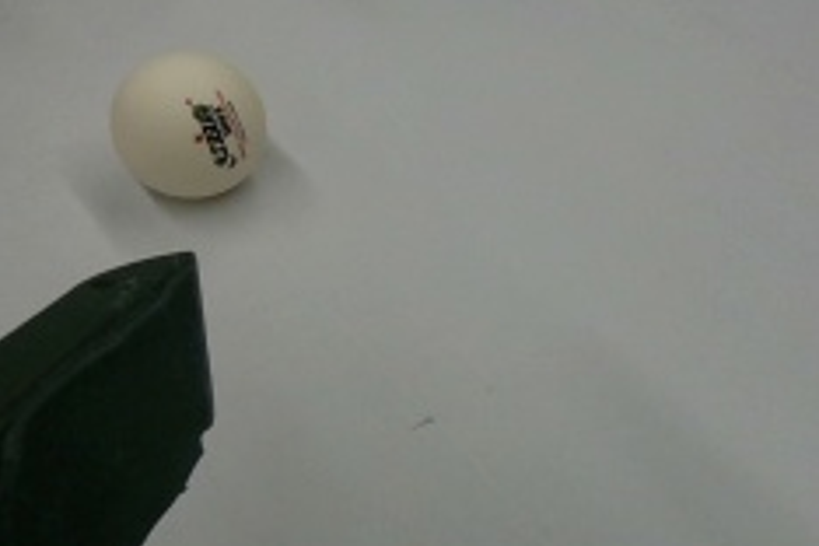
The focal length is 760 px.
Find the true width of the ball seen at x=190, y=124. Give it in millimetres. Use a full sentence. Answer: The ball seen at x=190, y=124 has a width of 39 millimetres.
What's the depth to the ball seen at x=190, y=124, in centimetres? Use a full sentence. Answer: The ball seen at x=190, y=124 lies at roughly 19.0 centimetres from the camera.
